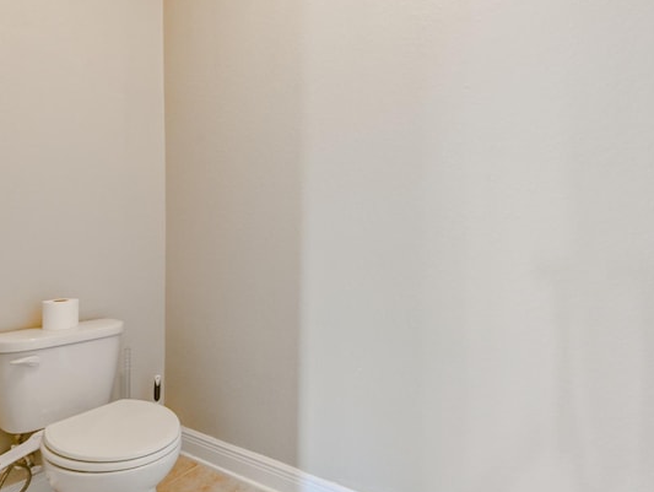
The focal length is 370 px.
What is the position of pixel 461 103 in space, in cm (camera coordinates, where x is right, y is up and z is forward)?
(40, 42, 108)

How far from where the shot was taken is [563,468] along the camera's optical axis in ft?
3.14

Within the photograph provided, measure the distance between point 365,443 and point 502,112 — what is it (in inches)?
44.4

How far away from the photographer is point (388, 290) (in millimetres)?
1200

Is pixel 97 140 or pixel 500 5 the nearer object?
pixel 500 5

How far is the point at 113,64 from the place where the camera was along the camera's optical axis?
158cm

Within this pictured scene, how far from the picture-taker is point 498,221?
40.9 inches

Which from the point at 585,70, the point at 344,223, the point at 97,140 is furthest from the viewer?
the point at 97,140

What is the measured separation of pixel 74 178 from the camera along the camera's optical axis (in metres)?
1.47

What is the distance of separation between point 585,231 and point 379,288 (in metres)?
0.59

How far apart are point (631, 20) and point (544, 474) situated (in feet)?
3.86

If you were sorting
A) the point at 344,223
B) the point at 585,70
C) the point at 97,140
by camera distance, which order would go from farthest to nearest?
1. the point at 97,140
2. the point at 344,223
3. the point at 585,70

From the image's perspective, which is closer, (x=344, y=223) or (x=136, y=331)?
(x=344, y=223)

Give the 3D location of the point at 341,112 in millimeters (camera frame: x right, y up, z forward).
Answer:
(52, 460, 1281)

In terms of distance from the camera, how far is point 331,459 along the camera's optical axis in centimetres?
132

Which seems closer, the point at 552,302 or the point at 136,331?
the point at 552,302

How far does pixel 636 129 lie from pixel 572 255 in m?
0.33

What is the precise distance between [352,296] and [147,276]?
40.2 inches

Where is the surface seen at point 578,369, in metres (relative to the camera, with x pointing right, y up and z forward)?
(0.65, -0.32, 0.94)

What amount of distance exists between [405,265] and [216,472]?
4.04ft

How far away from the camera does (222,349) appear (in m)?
1.58

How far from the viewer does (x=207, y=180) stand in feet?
5.32

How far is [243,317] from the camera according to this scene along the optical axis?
1.52 m
